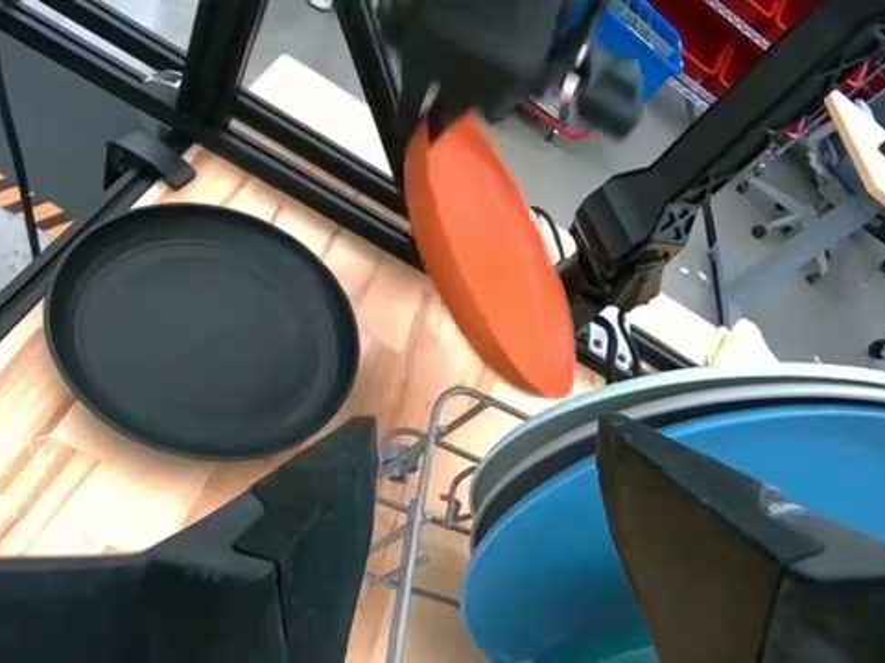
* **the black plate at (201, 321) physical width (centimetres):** 19
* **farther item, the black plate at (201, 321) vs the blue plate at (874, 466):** black plate
